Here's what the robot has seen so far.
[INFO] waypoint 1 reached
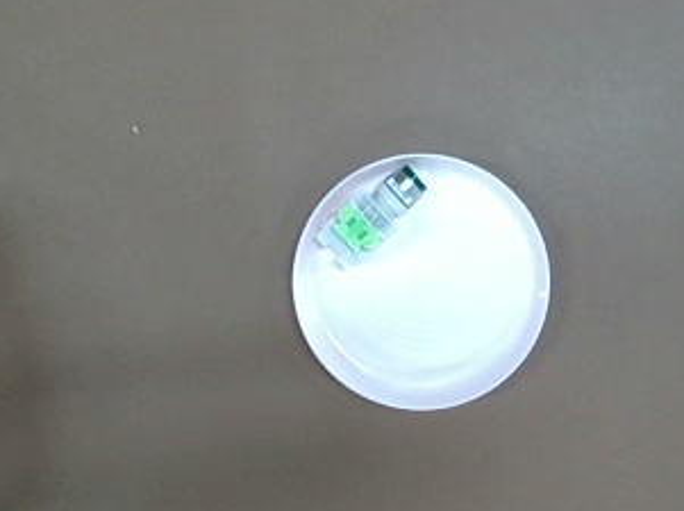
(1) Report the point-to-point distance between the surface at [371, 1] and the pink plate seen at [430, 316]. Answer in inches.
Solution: 9.1
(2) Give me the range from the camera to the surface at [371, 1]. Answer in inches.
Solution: 25.2
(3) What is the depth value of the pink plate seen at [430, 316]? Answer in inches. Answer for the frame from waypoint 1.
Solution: 25.2
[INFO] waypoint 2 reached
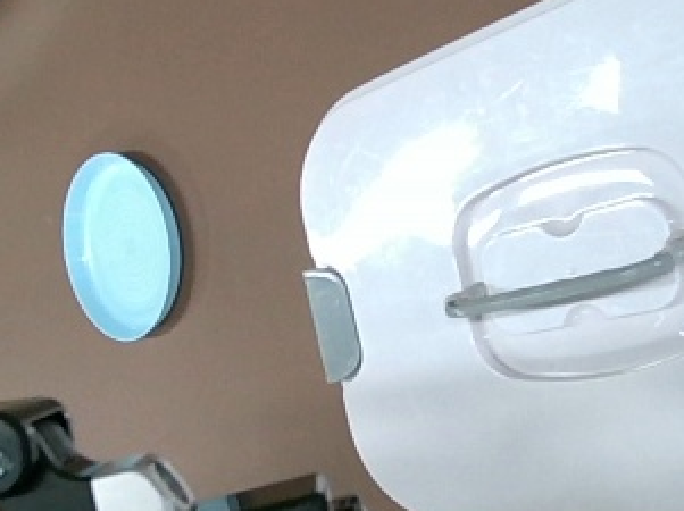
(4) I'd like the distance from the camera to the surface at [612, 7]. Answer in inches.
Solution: 14.1
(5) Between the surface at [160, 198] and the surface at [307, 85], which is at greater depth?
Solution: surface at [160, 198]
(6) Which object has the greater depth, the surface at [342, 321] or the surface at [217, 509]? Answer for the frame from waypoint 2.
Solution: surface at [342, 321]
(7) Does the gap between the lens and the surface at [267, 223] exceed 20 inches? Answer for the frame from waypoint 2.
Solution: yes
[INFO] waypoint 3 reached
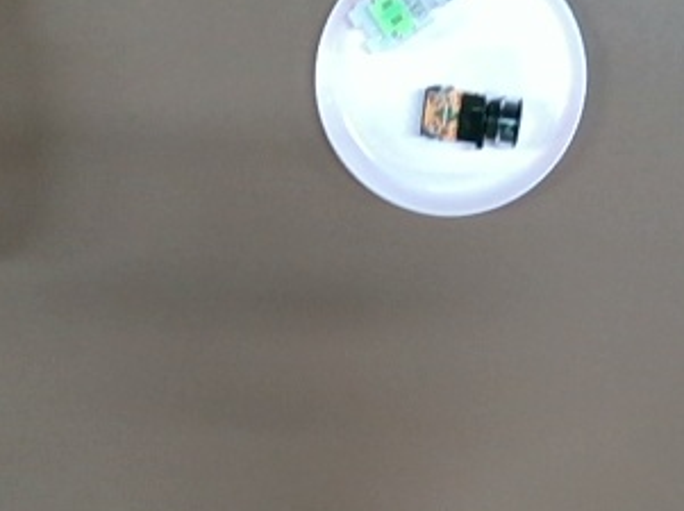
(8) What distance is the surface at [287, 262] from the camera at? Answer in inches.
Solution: 26.2
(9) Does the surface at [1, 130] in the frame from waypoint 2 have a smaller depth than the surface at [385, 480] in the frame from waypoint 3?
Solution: no
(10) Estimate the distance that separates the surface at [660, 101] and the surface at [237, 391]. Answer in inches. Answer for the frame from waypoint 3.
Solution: 15.1
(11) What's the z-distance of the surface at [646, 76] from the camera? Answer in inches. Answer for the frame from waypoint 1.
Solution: 24.4
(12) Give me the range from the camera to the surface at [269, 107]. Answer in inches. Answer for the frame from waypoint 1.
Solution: 25.6
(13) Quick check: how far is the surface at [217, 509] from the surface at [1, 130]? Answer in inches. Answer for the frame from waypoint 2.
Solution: 38.7
